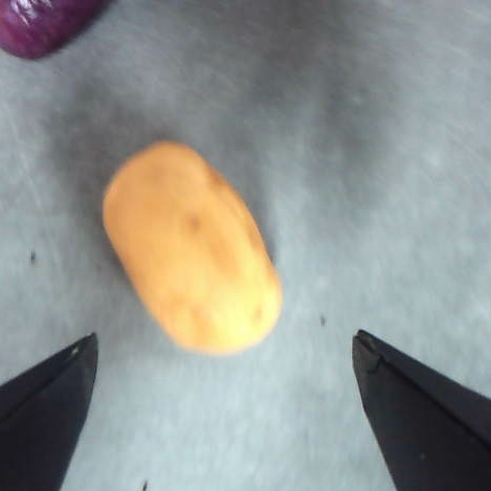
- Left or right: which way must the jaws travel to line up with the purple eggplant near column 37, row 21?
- Left
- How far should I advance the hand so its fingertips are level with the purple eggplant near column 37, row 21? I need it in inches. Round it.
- About 4 in
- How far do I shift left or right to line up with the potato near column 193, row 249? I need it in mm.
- Left by 13 mm
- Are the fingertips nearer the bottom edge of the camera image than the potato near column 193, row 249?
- Yes
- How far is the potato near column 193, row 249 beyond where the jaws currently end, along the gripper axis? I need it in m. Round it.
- About 0.05 m
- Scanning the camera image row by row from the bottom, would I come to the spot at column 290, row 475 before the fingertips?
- Yes
